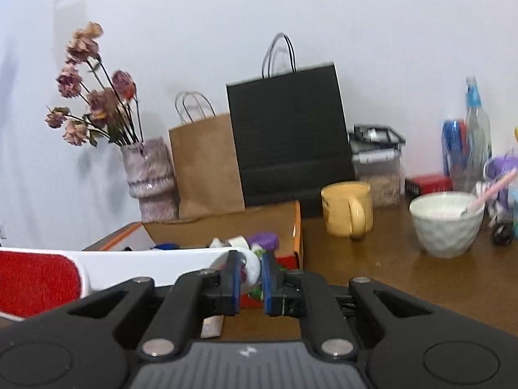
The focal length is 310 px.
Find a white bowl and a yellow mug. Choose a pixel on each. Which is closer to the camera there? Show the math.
White bowl: pixel (445, 233), depth ≈ 33.5 cm
Yellow mug: pixel (345, 201), depth ≈ 50.3 cm
Comparison: 33.5 < 50.3
Closer to the camera: white bowl
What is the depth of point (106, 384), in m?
0.04
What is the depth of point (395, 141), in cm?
59.3
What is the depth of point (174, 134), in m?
0.81
